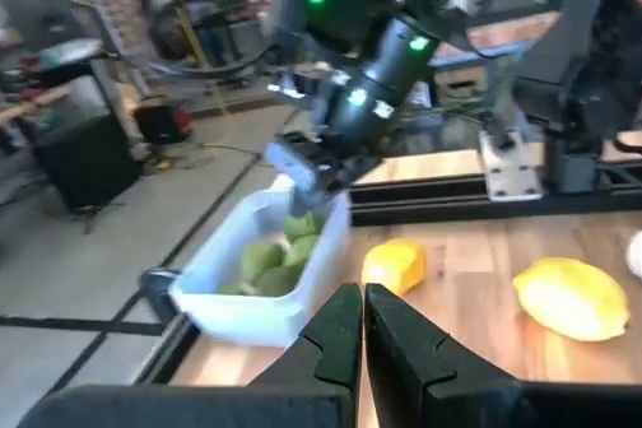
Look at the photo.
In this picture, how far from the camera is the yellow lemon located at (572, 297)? 0.289 m
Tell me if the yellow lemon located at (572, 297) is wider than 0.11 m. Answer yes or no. no
